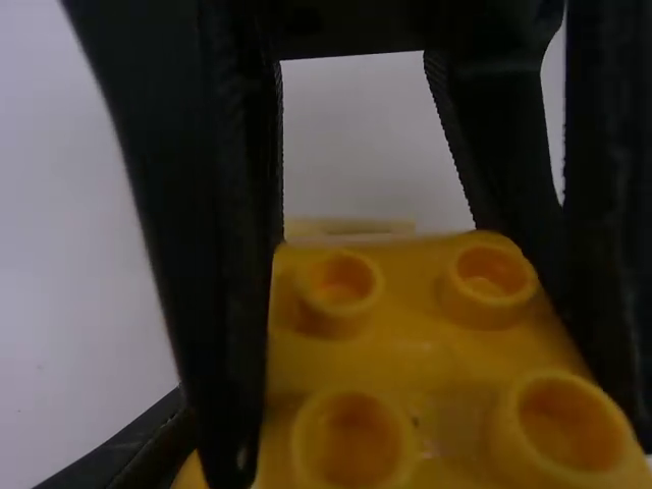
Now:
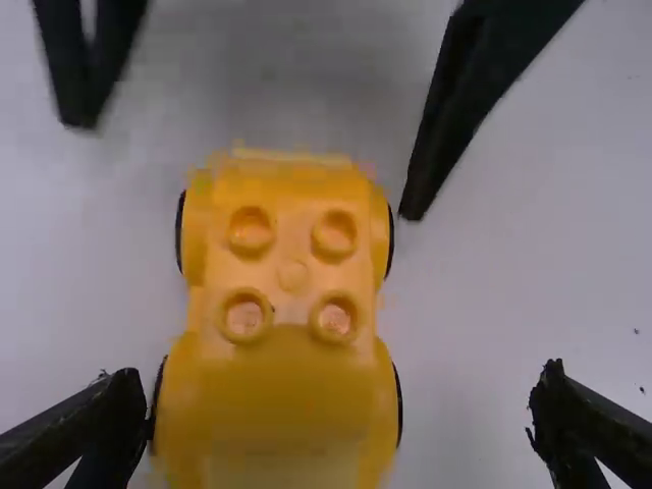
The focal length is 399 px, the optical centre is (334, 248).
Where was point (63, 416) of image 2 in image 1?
on the gripper
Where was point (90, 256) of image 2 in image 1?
[78, 386]
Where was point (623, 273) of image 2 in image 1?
out of view
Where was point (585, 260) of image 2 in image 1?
out of view
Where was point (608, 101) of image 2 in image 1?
out of view
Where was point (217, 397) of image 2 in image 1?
out of view
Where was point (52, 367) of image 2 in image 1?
out of view
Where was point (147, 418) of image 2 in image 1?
on the gripper
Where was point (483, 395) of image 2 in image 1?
out of view
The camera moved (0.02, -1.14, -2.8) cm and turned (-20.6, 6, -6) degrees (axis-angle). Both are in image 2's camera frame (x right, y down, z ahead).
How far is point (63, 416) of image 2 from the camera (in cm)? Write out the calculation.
Match in image 1: it moves with the camera, so can't triangulate
Estimated depth ≈ 6.9 cm
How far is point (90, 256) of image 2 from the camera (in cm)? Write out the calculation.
Match in image 1: (78, 386)
Lens distortion: small
Without the rotation = (78, 386) rotated by (20.6, -6, 6) degrees = (22, 212)
Parallax in x = 22 - 90 = -68 px
Pixels from centre = 22 - 334 = -312 px
Depth = (focal length * move right - pixels from centre * move ahead) / parallax = (399 * 0.02 - (-312) * (-2.8)) / (-68) = (7.98 - 873.6) / (-68) = -865.62 / (-68) = 12.7 cm
